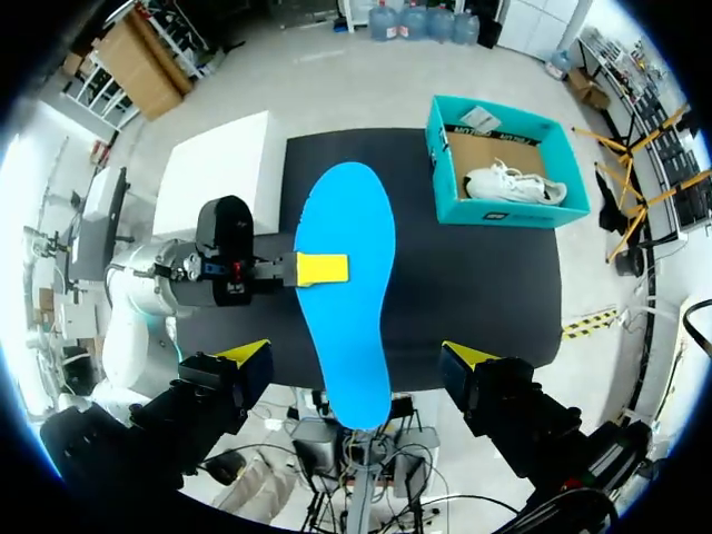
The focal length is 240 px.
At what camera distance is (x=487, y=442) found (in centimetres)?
109.9

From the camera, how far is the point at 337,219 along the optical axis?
0.667 feet

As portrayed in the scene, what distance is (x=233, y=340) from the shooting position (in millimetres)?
570

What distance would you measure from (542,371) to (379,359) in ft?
5.74

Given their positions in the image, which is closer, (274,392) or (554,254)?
(554,254)

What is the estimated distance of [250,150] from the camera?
1.561 feet

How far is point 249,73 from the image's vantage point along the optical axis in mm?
1730

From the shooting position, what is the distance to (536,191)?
0.42 meters

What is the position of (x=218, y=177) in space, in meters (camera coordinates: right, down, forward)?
(-0.342, -0.209, 0.480)

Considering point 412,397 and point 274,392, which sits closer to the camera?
point 412,397

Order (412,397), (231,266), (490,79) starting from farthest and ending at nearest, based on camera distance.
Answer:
(490,79), (412,397), (231,266)

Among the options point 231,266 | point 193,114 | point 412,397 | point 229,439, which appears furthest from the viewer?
point 193,114

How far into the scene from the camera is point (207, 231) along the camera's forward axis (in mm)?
188

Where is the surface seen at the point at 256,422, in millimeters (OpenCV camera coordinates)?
(-709, 1117, 1257)

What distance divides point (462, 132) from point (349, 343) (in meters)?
0.65

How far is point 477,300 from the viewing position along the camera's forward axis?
1.698 feet

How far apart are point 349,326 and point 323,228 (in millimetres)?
88

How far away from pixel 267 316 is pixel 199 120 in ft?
8.08

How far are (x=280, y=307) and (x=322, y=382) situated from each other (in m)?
0.22

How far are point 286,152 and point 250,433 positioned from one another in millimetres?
1777

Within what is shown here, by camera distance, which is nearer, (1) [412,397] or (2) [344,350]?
(2) [344,350]

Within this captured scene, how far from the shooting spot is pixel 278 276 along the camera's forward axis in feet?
0.60

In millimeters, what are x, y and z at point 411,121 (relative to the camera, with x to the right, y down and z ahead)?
(375, -994, 1425)
